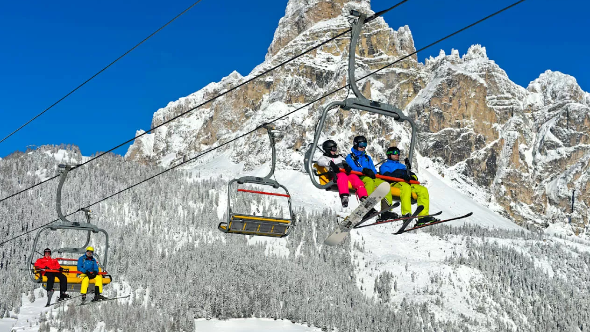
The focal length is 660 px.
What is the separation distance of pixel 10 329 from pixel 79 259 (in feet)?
205

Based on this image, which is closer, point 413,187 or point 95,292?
point 413,187

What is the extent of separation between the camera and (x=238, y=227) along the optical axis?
58.7 ft

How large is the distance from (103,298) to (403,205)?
1310cm

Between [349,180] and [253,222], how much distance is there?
422 cm

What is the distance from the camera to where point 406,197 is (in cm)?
1419

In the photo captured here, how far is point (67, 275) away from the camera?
78.5 ft

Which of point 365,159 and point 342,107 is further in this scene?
point 365,159

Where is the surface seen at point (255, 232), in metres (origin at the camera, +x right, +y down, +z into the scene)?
(-1.08, 1.84, 18.30)

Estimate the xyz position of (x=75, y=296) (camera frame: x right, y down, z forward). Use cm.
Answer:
(-869, 517, 2626)

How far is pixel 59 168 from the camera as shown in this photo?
23426 mm

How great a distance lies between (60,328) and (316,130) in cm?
7471

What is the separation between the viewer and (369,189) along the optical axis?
46.4 feet

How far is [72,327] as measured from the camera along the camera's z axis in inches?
3149

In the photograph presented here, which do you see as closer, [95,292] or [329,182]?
[329,182]

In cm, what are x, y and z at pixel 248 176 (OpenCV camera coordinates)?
(-126, 28, 1784)

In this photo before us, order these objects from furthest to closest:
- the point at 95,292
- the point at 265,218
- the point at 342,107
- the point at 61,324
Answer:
1. the point at 61,324
2. the point at 95,292
3. the point at 265,218
4. the point at 342,107

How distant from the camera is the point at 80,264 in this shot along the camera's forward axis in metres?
23.8

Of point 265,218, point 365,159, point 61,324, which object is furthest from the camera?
point 61,324

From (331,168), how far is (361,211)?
61.0 inches

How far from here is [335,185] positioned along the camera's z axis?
1428 centimetres

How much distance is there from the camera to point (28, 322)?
79.6m

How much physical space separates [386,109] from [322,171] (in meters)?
2.63
